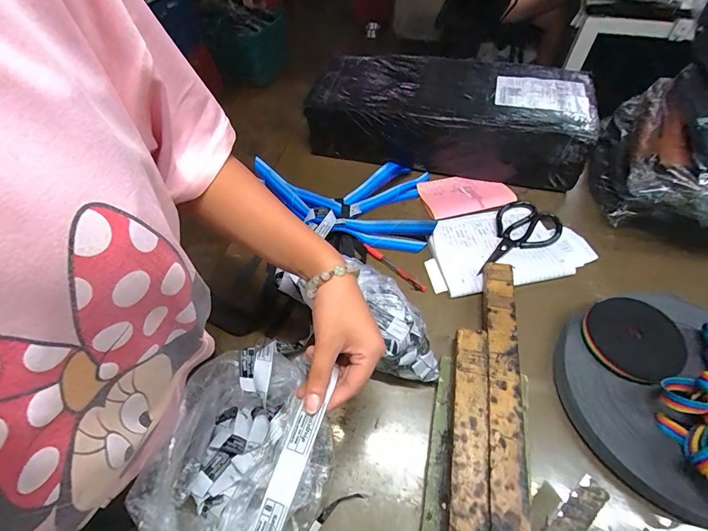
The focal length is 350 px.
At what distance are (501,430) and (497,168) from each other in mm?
460

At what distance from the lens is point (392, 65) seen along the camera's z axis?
0.73 metres

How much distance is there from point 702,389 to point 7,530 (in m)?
0.59

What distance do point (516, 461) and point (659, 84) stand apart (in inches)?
26.95

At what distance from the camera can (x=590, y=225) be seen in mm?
611

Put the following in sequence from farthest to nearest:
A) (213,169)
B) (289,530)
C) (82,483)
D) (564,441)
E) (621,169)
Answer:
(621,169) > (564,441) > (289,530) > (213,169) > (82,483)

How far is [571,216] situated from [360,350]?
1.837 feet

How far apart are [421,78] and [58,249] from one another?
705mm

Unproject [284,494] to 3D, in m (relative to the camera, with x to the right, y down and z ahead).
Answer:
(-0.051, 0.170, 0.256)

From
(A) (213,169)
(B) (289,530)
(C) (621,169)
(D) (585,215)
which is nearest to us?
(A) (213,169)

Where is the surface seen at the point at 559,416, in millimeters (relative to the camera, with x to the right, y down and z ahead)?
(256, 188, 430)

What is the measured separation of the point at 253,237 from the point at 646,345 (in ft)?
1.61

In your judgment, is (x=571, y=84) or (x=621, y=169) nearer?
(x=621, y=169)

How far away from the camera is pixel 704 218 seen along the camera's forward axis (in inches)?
18.50

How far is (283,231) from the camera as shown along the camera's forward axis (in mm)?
331

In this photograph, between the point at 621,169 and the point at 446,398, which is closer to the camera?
the point at 446,398

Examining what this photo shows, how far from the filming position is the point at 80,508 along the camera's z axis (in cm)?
23.5

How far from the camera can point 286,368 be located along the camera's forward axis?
39.9cm

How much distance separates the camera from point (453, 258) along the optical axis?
1.863ft

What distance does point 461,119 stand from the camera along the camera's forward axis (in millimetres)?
590

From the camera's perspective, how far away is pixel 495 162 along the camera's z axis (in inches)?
25.02

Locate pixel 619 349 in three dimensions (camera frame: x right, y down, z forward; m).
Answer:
(0.333, 0.105, 0.433)

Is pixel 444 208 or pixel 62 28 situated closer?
pixel 62 28
